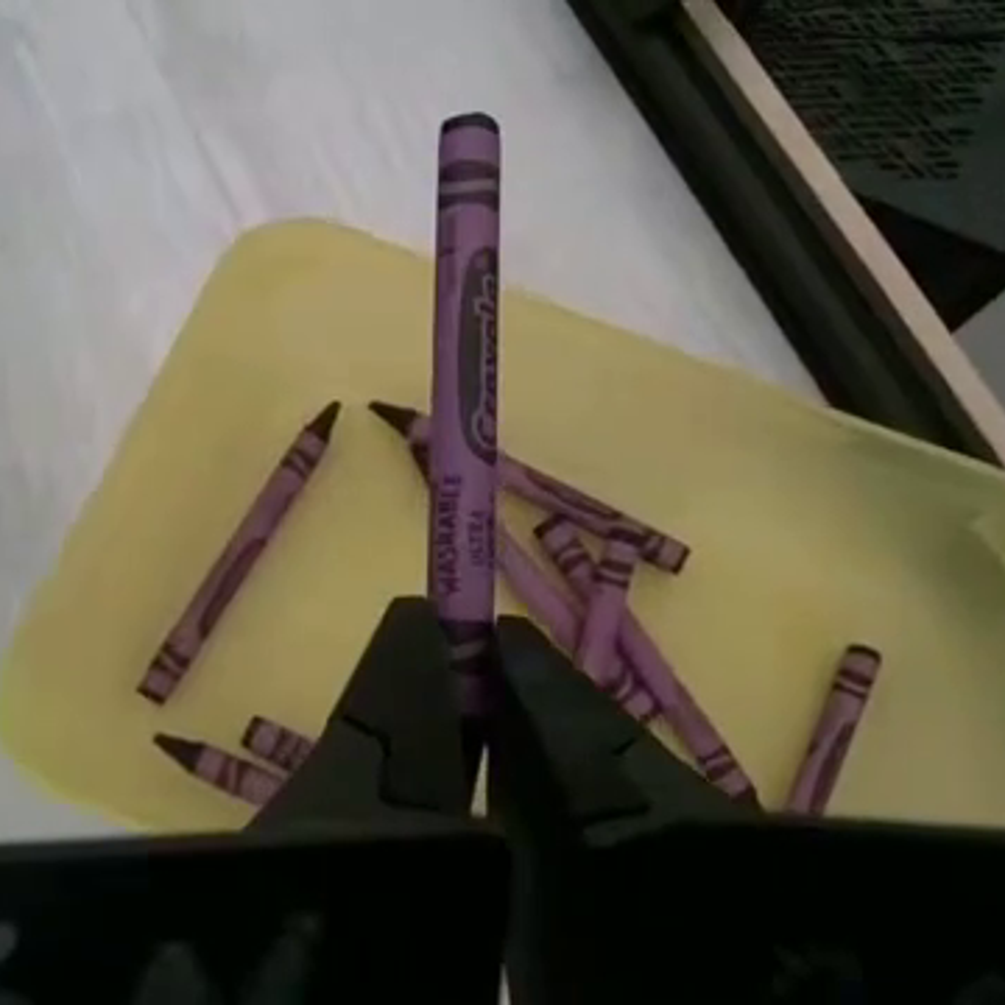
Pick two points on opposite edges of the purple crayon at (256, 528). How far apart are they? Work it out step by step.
Physical span ≈ 9.4 cm
Opposite edges: (149, 699), (335, 403)
Apparent span = √((335 − 149)² + (699 − 403)²) = 350 px
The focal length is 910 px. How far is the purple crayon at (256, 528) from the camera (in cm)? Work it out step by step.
Depth = focal length × physical span / apparent span = 910 × 9.4 / 350 = 24.4 cm
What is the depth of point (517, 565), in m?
0.23
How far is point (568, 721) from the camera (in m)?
0.08
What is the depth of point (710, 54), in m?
0.28
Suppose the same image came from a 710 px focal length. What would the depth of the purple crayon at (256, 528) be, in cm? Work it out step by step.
Depth = focal length × physical span / apparent span = 710 × 9.4 / 350 = 19.1 cm
